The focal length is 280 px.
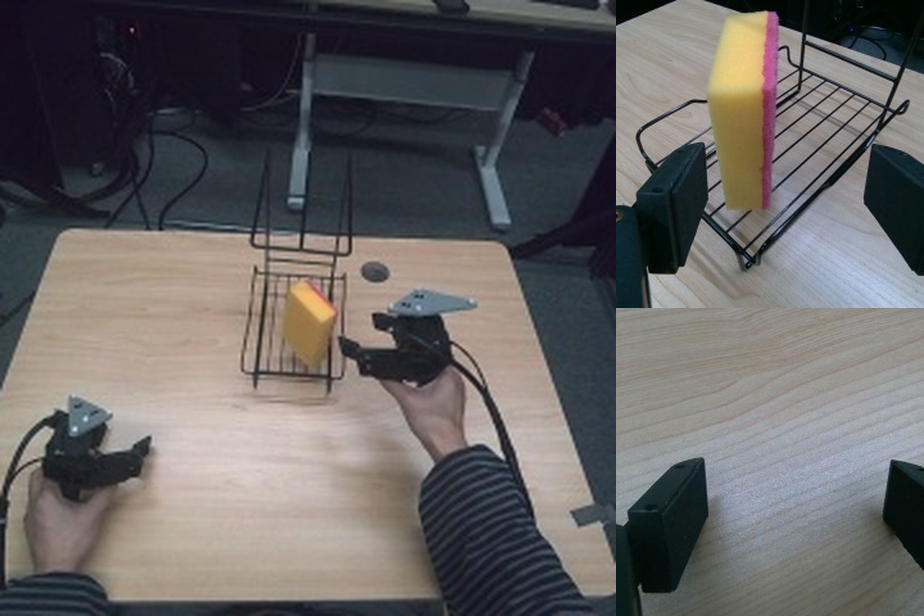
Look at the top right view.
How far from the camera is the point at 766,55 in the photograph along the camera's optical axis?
0.418 feet

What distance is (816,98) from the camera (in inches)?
13.18

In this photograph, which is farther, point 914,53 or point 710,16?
point 914,53

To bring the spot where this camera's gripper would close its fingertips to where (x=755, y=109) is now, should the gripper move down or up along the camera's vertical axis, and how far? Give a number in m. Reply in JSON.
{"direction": "up", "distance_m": 0.026}

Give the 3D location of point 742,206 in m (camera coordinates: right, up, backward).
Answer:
(-0.019, -0.035, -0.187)

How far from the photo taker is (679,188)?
0.074 meters

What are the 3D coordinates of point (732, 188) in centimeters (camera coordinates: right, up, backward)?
(-2.3, -2.1, -17.0)

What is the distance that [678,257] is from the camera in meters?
0.074

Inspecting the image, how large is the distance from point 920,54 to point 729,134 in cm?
177.4

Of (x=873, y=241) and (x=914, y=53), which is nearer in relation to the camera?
(x=873, y=241)

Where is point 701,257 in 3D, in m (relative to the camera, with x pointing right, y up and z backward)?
(-0.053, -0.079, -0.213)

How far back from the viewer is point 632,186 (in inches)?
10.15

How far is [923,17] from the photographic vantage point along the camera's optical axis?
207 mm

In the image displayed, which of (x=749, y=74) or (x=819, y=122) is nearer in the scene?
(x=749, y=74)

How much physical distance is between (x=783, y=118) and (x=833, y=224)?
0.440 ft

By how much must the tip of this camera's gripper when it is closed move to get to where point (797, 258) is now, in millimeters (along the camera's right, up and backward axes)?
(14, -72, -98)

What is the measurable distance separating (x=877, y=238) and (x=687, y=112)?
23.9 centimetres

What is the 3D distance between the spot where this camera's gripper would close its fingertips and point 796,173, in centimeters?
15.2

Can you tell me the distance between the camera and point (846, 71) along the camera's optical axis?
371 millimetres

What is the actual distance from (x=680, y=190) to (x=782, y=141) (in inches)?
8.65

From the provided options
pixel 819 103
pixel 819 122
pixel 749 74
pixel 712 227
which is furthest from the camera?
pixel 819 103

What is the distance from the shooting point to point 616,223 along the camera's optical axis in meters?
0.063

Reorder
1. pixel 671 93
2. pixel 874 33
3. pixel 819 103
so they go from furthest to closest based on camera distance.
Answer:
pixel 874 33, pixel 671 93, pixel 819 103

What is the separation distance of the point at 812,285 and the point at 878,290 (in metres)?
0.045

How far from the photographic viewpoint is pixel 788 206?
0.787 feet

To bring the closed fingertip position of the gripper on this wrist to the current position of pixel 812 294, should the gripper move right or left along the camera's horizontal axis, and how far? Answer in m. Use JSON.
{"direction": "right", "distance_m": 0.023}

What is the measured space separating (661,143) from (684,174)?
23.2 cm
